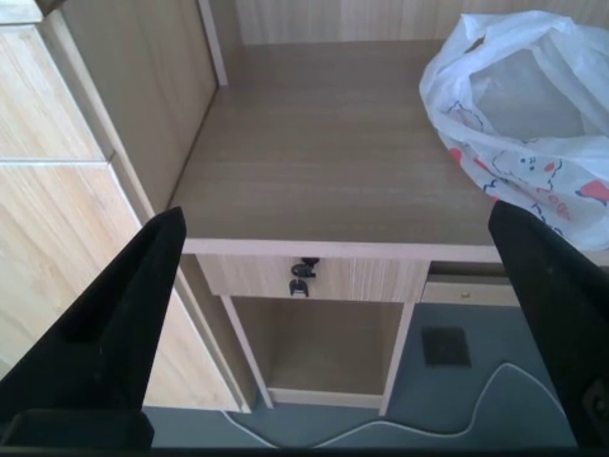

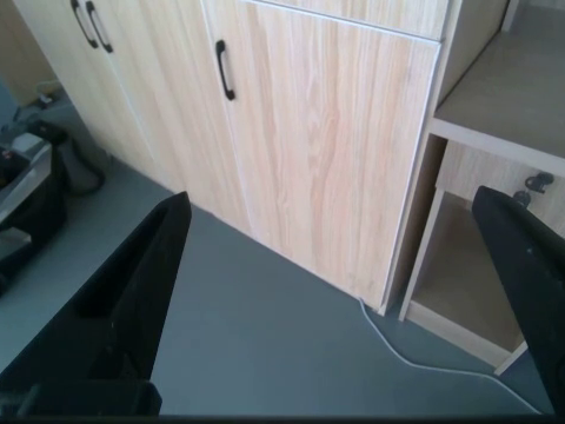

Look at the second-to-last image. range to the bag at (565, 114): 53.3 cm
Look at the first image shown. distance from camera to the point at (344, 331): 93.5 cm
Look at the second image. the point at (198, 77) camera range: 79.0 cm
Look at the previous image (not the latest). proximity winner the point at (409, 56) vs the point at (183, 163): the point at (183, 163)
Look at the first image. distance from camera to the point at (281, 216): 47.0 cm
